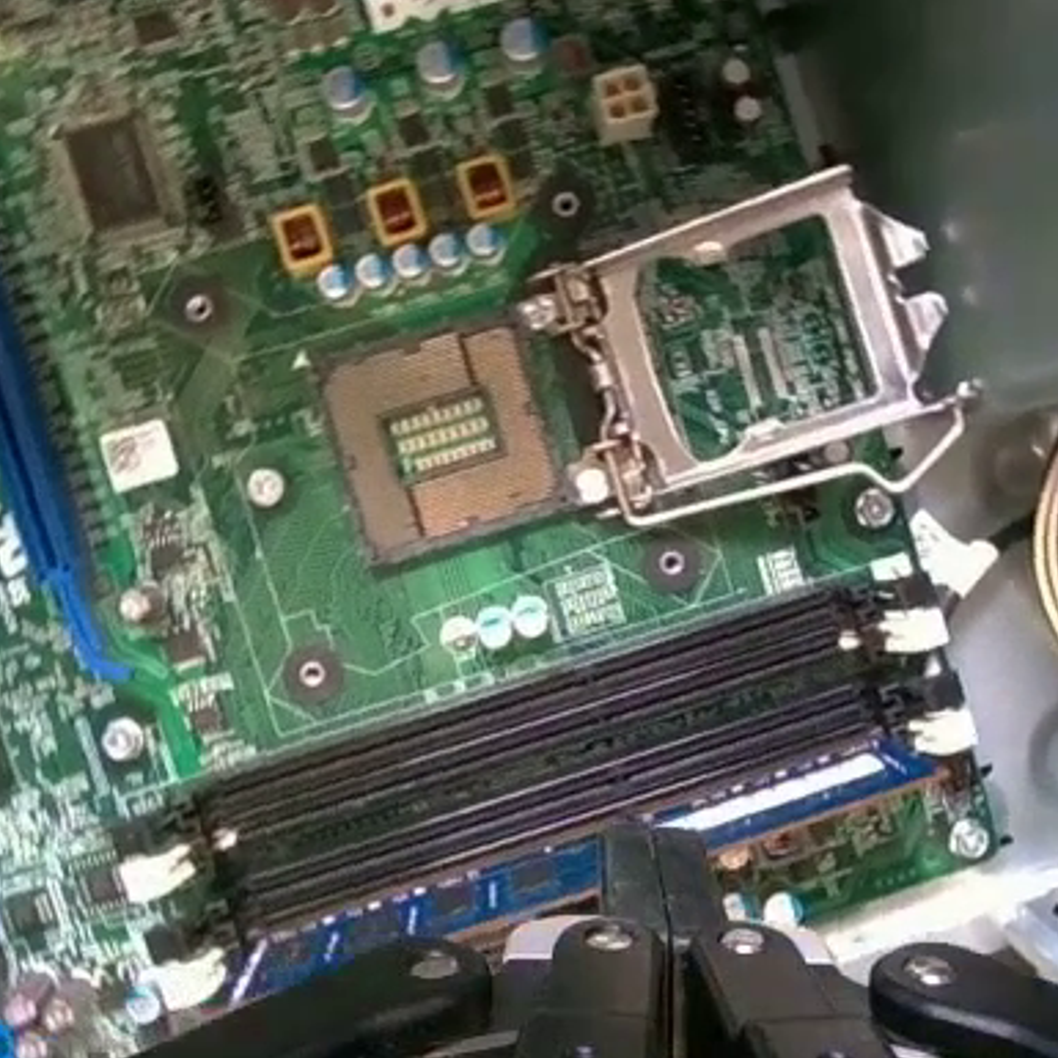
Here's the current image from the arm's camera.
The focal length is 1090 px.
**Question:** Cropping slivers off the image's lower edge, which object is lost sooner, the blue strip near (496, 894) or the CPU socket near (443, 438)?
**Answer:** The blue strip.

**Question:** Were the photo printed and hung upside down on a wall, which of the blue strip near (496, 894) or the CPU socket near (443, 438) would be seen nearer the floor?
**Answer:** The CPU socket.

